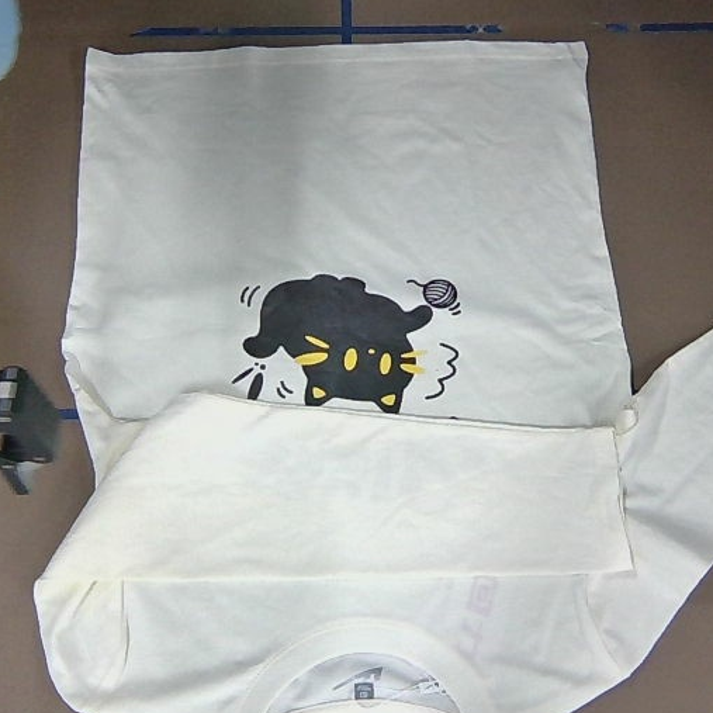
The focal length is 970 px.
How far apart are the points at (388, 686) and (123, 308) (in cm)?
38.5
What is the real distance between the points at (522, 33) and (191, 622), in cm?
64.8
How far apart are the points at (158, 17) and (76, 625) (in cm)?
58.7
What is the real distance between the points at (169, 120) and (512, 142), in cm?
33.3
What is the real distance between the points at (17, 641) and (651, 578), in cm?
49.8
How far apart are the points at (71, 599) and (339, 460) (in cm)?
23.2
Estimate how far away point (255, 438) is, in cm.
81.1
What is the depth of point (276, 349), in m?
0.850
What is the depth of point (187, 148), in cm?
92.5
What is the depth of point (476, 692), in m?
0.738
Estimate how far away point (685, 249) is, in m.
0.914
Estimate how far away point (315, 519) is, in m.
0.785
